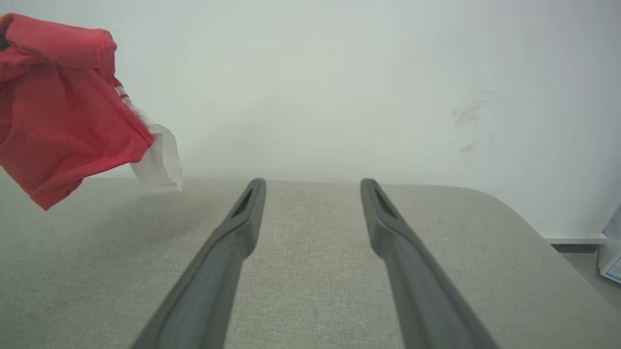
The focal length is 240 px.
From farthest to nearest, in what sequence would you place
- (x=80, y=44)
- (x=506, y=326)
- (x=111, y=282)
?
(x=111, y=282) → (x=506, y=326) → (x=80, y=44)

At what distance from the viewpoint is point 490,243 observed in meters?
0.342

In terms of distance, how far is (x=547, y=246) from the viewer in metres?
0.340

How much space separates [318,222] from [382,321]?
0.543 ft

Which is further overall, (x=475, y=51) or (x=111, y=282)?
(x=475, y=51)

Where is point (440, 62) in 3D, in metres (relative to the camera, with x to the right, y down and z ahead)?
(0.305, -0.252, 0.545)

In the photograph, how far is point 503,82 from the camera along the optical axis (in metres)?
0.547

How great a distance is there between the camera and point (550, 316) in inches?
9.51

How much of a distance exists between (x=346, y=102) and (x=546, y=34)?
46.5 cm

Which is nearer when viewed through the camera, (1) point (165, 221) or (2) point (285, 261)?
(2) point (285, 261)

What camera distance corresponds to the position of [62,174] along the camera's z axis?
236mm

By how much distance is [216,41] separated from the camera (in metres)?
0.570

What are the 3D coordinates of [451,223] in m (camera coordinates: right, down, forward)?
(0.231, 0.086, 0.381)

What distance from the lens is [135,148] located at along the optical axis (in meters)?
0.275

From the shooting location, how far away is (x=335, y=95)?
598mm

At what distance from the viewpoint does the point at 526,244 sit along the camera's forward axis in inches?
13.44

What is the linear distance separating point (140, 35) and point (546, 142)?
107.7cm

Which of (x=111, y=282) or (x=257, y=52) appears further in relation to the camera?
(x=257, y=52)

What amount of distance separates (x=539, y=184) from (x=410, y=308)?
85.7 centimetres

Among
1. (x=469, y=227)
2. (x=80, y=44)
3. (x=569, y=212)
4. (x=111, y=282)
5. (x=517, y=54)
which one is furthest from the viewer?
(x=569, y=212)

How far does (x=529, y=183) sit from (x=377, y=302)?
2.235 feet

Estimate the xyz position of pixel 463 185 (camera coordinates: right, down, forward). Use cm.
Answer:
(44.1, 4.4, 67.1)

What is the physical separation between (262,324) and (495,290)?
0.893 ft
